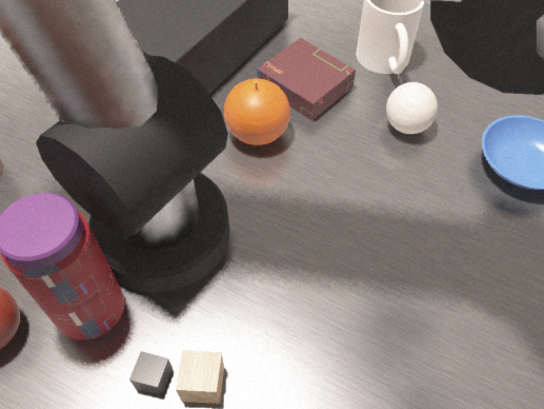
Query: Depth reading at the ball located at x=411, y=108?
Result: 58.8 cm
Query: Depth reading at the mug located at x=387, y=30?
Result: 63.7 cm
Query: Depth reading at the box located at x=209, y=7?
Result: 63.3 cm
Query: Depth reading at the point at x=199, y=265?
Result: 50.2 cm
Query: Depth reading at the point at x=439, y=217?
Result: 56.4 cm
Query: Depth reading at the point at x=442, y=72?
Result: 69.2 cm
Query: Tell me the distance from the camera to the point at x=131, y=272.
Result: 49.2 cm
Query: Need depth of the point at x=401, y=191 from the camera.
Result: 58.4 cm
